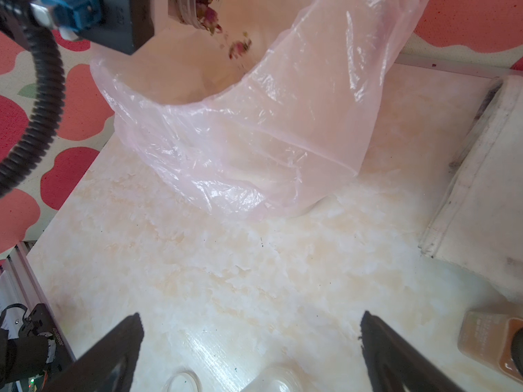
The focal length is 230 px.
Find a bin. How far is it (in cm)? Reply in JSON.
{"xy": [240, 45], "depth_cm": 31.2}
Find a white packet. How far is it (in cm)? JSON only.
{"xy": [506, 179], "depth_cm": 22.9}
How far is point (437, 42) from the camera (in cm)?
36.6
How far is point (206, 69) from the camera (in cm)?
28.0
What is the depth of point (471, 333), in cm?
22.7
